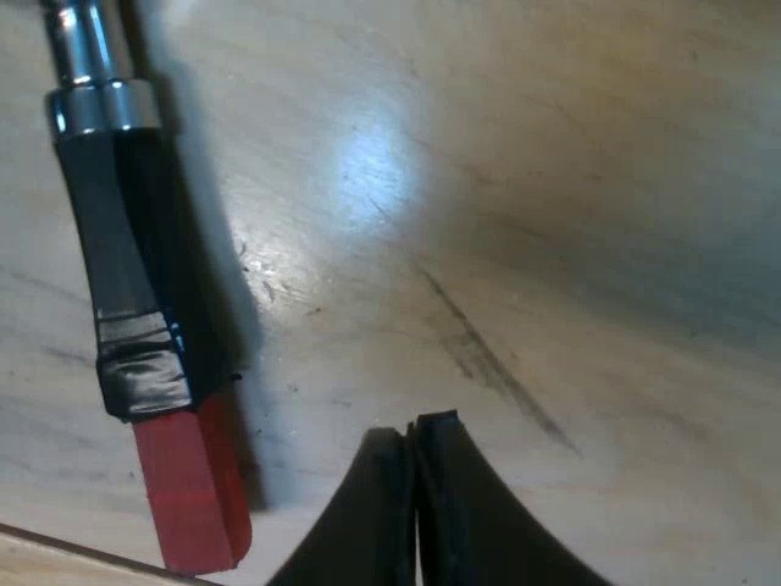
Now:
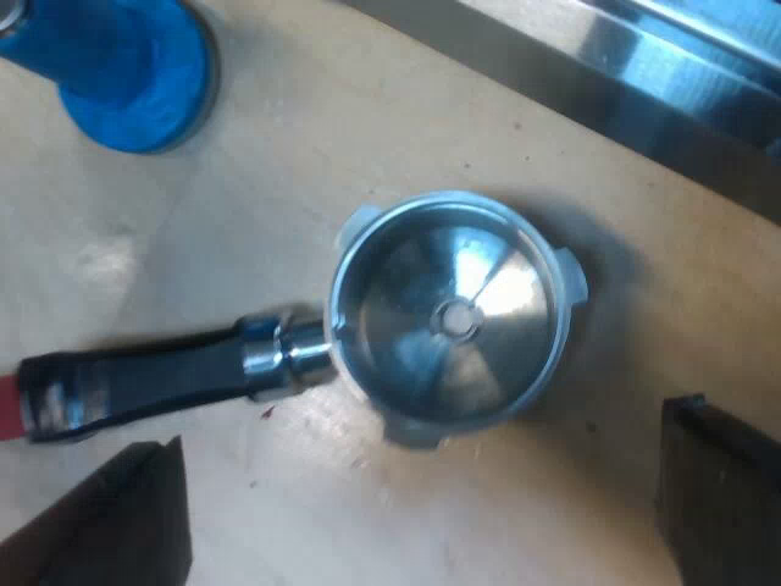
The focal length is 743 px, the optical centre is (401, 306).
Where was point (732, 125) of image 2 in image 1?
out of view
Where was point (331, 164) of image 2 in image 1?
out of view
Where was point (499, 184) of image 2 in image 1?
out of view
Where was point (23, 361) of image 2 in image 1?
out of view
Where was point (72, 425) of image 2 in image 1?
out of view
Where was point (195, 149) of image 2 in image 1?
out of view
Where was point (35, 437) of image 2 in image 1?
out of view
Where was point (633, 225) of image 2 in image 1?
out of view
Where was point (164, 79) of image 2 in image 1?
out of view
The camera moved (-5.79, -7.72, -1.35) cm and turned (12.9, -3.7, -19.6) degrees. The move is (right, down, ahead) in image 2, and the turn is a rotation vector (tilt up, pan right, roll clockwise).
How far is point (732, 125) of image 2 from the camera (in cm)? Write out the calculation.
In image 1: out of view, so can't triangulate
Depth ≈ 15.6 cm
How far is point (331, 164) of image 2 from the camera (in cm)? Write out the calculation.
In image 1: out of view, so can't triangulate
Depth ≈ 22.9 cm
